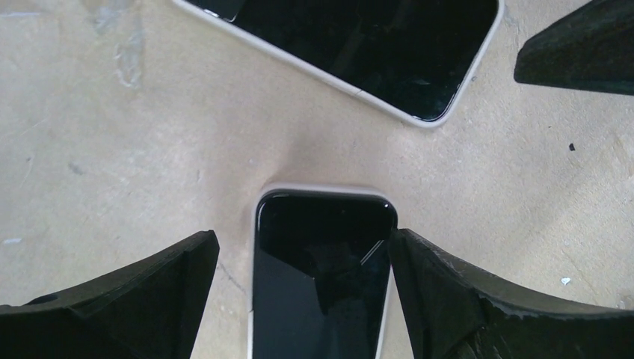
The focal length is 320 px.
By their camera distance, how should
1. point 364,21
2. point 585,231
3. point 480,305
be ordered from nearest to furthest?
point 480,305
point 364,21
point 585,231

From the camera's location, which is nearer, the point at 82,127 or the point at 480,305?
the point at 480,305

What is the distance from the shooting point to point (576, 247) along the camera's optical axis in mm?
193

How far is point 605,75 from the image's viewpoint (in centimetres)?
7.0

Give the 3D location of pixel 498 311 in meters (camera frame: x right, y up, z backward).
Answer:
(0.035, -0.025, -0.063)

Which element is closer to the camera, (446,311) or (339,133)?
(446,311)

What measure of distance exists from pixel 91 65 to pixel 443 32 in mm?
171

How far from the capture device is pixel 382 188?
0.177 m

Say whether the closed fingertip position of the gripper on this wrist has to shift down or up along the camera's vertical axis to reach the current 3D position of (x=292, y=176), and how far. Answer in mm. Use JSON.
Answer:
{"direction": "up", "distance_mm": 28}

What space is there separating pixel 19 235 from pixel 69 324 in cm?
15.6

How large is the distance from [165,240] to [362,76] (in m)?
0.135

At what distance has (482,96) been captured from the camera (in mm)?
171

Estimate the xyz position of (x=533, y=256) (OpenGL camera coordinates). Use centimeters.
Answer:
(12.8, -4.5, -19.2)

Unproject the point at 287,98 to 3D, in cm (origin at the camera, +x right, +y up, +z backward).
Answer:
(-1.8, 4.3, -16.4)

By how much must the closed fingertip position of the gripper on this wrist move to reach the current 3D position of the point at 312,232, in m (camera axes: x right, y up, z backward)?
(0.003, -0.001, -0.016)

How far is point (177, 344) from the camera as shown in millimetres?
106

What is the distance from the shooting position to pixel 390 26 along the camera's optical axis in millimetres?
150

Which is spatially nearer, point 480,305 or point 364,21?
point 480,305

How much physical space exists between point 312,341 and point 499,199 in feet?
0.440

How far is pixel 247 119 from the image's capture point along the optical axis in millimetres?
165

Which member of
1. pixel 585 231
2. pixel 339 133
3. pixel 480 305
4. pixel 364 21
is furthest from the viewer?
pixel 585 231

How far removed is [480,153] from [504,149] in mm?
14

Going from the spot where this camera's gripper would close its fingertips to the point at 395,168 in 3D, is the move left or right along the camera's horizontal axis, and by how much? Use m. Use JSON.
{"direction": "right", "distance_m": 0.048}

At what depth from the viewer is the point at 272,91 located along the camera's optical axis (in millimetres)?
163

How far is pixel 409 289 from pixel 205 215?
11.1 cm

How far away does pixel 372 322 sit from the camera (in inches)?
7.19

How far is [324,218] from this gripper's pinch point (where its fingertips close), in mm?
18
